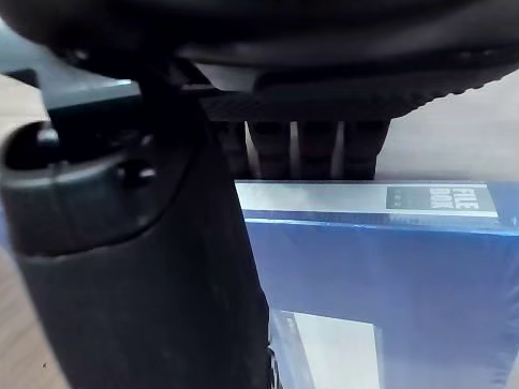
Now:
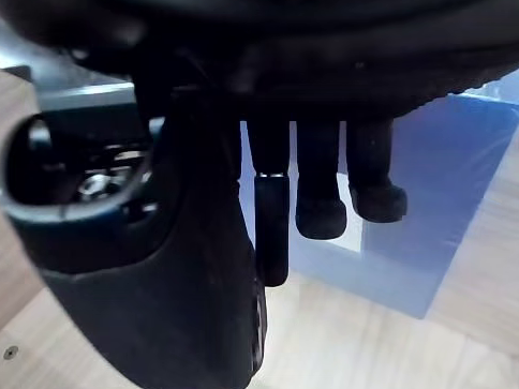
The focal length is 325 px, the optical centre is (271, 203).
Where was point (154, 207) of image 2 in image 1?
on the gripper
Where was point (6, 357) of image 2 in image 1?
out of view
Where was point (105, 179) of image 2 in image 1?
moved
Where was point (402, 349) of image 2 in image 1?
out of view
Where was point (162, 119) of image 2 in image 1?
on the gripper
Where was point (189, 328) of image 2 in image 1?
on the gripper
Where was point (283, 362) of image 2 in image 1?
out of view
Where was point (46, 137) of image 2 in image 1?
on the gripper
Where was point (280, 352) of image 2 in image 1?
out of view
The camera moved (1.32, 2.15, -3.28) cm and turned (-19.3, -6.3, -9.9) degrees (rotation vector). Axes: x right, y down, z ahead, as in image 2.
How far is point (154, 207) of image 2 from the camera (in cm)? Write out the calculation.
Same point in image 1: it moves with the camera, so can't triangulate
Estimated depth ≈ 4.5 cm
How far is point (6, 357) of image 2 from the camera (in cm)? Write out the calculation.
Same point in image 1: out of view, so can't triangulate
Estimated depth ≈ 35.5 cm
